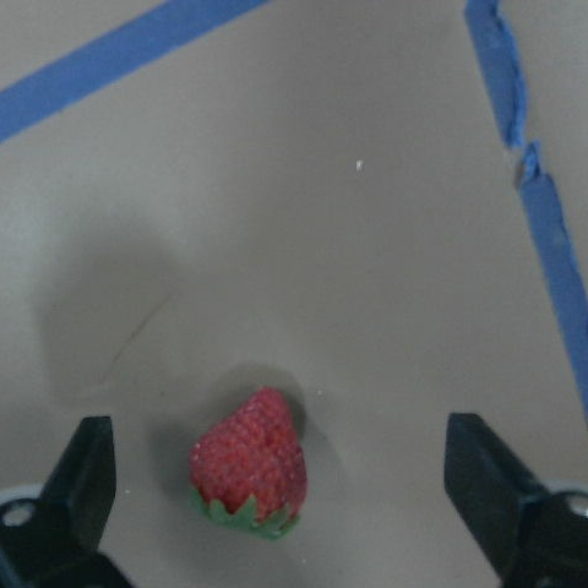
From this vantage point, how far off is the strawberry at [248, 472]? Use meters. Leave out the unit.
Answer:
0.140
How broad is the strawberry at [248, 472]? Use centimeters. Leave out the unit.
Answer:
2.9
